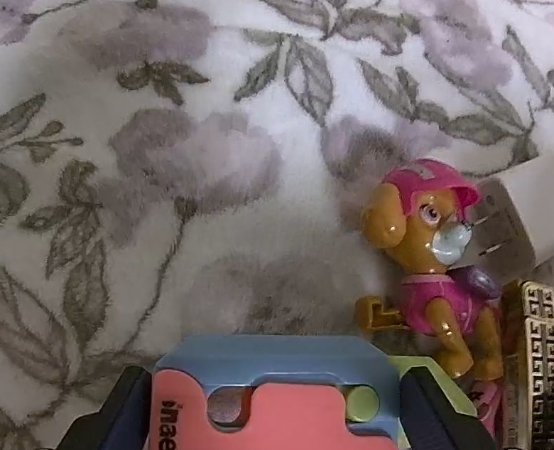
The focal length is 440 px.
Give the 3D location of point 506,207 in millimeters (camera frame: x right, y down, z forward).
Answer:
(92, -8, 158)

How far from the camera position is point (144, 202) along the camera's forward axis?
6.12 inches

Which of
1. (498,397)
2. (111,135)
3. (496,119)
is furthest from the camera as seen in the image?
(496,119)

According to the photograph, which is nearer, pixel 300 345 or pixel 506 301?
pixel 300 345

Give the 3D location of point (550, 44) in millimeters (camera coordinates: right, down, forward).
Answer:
(173, -119, 222)

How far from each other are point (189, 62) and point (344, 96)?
0.223 feet

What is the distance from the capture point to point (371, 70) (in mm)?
189

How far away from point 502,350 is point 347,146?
10.2 centimetres

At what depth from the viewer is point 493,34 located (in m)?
0.21

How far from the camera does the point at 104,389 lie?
0.13 meters

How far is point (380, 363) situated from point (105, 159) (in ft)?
0.40

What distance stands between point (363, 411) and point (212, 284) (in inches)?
2.79

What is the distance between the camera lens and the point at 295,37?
0.19m

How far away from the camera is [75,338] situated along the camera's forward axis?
0.448 feet

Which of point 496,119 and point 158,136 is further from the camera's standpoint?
point 496,119

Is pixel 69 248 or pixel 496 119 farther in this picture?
pixel 496 119

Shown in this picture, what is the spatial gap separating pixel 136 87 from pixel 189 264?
7.9cm

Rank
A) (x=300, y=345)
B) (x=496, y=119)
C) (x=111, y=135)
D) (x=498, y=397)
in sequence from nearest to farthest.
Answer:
(x=300, y=345) < (x=498, y=397) < (x=111, y=135) < (x=496, y=119)

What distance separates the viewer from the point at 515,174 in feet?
0.53

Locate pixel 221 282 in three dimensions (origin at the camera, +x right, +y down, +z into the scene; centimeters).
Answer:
(-1.9, 2.0, 15.1)

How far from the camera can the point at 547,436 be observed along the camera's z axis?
0.12 metres

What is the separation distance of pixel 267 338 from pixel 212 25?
143mm

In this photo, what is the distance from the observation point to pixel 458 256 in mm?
139
